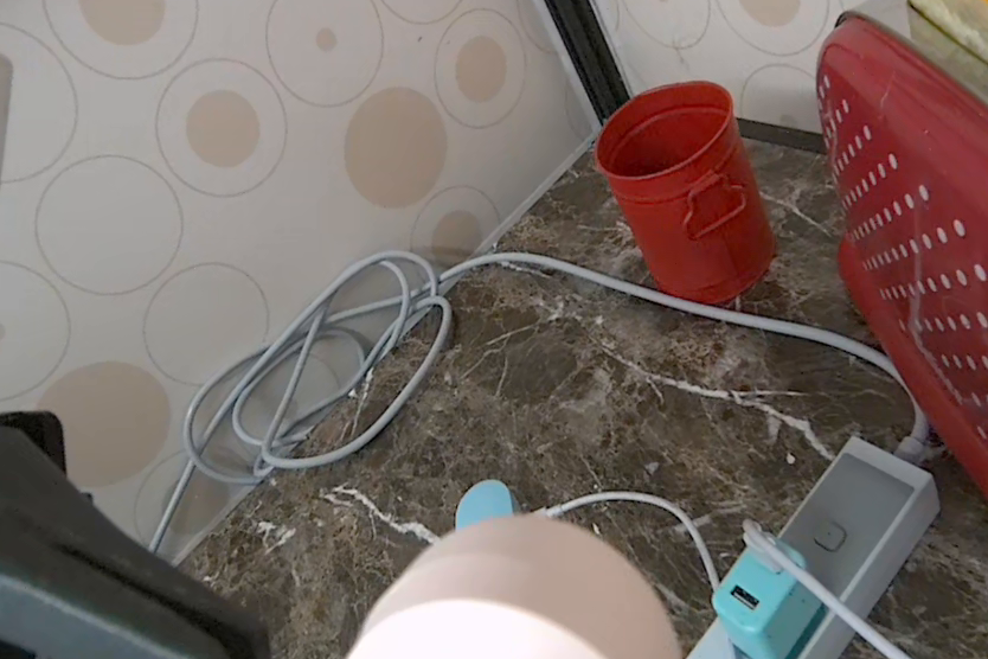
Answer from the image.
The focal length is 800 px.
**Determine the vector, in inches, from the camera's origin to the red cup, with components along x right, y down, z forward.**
[4.7, -4.6, 21.7]

